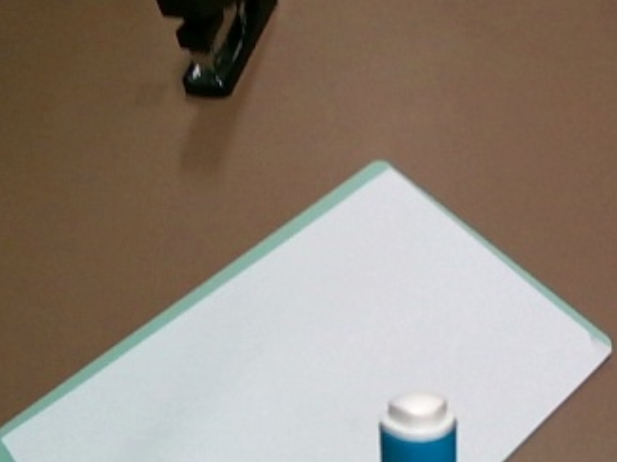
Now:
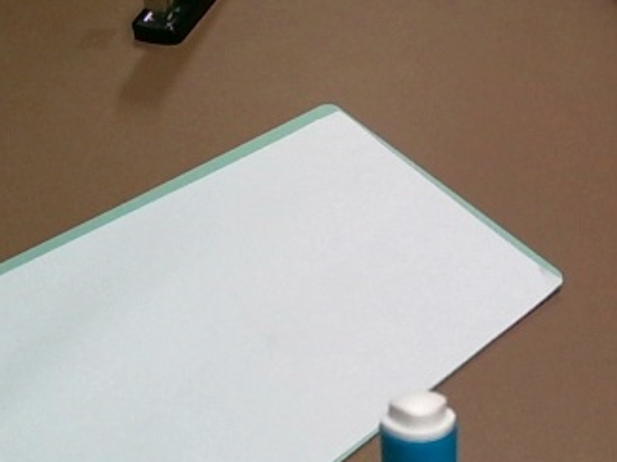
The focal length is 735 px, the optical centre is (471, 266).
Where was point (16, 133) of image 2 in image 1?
[92, 211]
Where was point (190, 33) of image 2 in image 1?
[237, 83]
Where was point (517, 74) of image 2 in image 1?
[558, 113]
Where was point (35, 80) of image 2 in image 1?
[100, 149]
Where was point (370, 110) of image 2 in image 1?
[418, 165]
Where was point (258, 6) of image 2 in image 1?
[299, 47]
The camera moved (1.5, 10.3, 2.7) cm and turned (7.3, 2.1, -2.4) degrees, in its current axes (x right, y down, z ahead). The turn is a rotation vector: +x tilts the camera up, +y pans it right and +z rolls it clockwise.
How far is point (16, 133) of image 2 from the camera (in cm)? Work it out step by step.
Same point in image 1: (92, 211)
Lens distortion: too large to triangulate
Depth by eye ≈ 48.1 cm
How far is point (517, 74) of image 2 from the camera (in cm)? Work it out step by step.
Same point in image 1: (558, 113)
Lens distortion: small
Corrected for the turn = (558, 113) rotated by (-7.3, -2.1, 2.4) degrees = (534, 212)
Parallax in y = 212 - 74 = 138 px
Pixels from centre = 212 - 266 = -54 px
Depth = (focal length * move down - pixels from centre * move ahead) / parallax = (735 * 10.3 - (-54) * 2.7) / 138 = (7570.5 - (-145.8)) / 138 = 7716.3 / 138 = 55.9 cm
